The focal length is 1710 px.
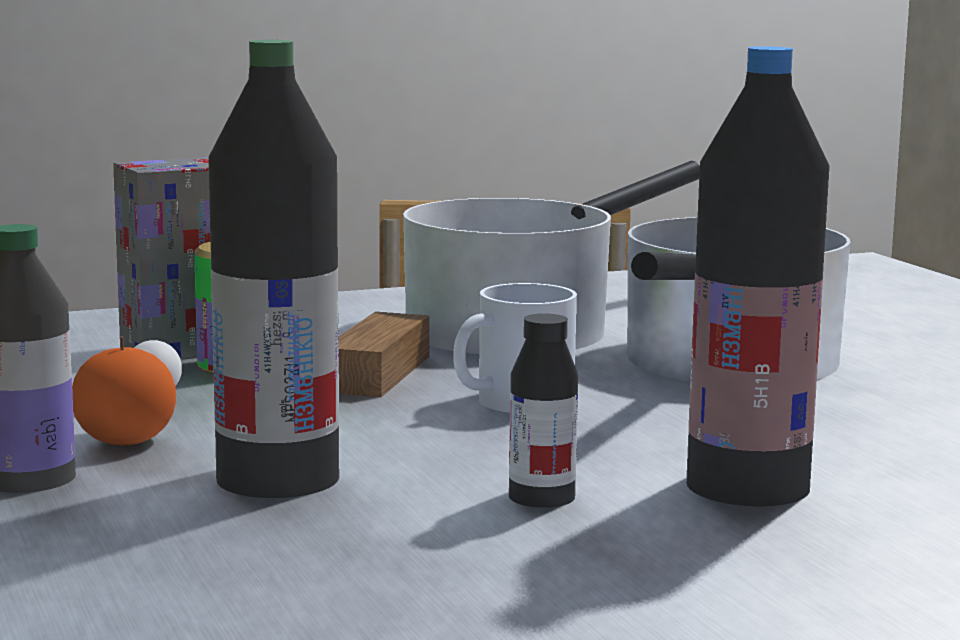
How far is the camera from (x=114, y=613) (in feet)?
3.250

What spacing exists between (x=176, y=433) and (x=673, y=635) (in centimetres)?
50.9

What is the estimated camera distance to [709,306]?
1.172 m

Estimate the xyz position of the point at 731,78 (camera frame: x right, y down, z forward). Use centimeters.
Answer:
(55.6, -53.4, 378.3)

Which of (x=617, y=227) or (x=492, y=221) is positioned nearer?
(x=492, y=221)

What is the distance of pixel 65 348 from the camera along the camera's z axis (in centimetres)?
119.6

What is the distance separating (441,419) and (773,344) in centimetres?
32.5

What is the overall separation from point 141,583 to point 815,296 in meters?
0.486

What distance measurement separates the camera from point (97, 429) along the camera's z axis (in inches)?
50.17

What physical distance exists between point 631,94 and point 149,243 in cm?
240.9

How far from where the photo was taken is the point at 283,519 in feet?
3.764

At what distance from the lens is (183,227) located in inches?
60.04

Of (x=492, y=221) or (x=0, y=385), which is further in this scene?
(x=492, y=221)

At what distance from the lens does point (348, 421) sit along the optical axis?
4.494 feet

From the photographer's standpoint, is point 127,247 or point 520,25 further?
point 520,25

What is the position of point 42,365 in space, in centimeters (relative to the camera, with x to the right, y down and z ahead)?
(-30.2, 3.1, 117.9)

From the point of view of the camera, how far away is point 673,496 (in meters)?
1.203
